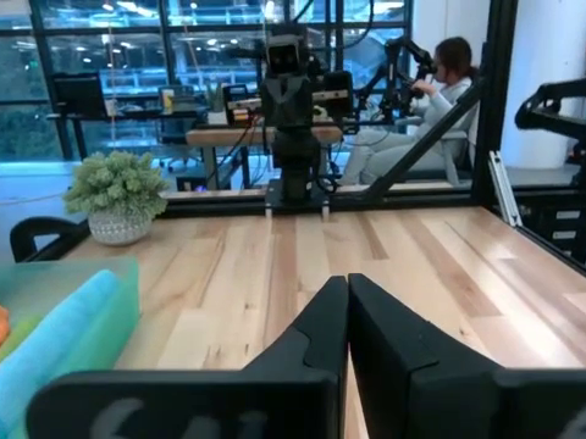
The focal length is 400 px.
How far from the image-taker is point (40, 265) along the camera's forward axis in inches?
17.79

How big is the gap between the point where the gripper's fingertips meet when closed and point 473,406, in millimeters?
70

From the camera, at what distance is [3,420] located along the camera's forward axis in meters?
0.233

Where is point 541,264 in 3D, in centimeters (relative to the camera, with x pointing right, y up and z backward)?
(33.7, -6.1, -52.1)

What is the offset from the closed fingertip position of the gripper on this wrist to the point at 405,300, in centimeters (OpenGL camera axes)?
(11.5, -7.3, -33.7)

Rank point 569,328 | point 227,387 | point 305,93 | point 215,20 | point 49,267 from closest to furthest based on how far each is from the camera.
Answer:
point 227,387
point 569,328
point 49,267
point 305,93
point 215,20

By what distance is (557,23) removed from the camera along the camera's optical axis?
3.323m

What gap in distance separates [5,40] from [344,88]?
419.3 centimetres

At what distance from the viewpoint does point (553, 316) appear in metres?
0.406

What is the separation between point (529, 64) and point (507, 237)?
11.930 feet

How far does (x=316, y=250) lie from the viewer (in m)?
0.587

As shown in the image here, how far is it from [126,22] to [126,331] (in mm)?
3755

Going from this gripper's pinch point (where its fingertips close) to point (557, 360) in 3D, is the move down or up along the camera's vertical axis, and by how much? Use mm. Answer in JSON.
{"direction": "down", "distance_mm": 108}

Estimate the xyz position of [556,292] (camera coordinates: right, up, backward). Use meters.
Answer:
(0.311, -0.086, -0.452)

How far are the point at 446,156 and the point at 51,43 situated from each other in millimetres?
3553

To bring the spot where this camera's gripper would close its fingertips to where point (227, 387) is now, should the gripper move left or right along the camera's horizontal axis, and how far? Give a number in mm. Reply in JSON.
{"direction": "left", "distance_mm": 20}

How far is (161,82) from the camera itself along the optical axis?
358.6 cm

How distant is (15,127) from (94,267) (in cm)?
423.2

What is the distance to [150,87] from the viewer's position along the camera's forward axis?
141.75 inches

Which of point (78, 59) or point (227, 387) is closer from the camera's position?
point (227, 387)

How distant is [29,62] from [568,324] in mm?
4437

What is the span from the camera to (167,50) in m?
3.489

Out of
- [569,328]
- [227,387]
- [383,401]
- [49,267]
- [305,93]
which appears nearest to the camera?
[227,387]

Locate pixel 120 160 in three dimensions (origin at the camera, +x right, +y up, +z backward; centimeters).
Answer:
(-27.2, 9.3, -63.1)

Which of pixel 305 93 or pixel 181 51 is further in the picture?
pixel 181 51

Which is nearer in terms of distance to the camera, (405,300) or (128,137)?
(405,300)

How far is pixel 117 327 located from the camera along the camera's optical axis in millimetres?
381
